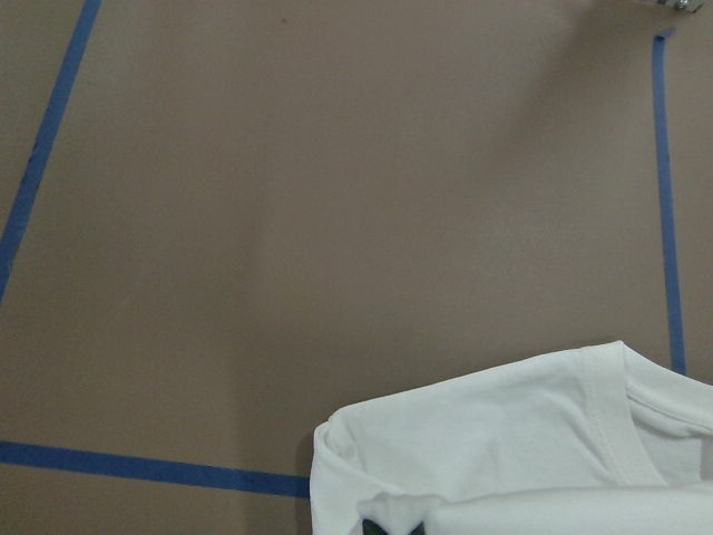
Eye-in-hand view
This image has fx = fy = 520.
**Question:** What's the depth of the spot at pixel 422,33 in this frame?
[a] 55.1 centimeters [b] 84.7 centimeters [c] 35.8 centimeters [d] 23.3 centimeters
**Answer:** [c] 35.8 centimeters

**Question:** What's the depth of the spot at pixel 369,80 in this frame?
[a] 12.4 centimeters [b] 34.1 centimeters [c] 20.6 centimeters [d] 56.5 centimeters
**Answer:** [b] 34.1 centimeters

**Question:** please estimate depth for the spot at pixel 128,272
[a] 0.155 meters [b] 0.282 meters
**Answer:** [b] 0.282 meters

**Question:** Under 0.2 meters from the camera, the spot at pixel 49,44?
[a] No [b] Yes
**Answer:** [a] No

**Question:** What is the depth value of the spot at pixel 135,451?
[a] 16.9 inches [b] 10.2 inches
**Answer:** [b] 10.2 inches

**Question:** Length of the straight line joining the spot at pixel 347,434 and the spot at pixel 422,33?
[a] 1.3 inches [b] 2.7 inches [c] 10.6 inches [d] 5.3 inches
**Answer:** [c] 10.6 inches

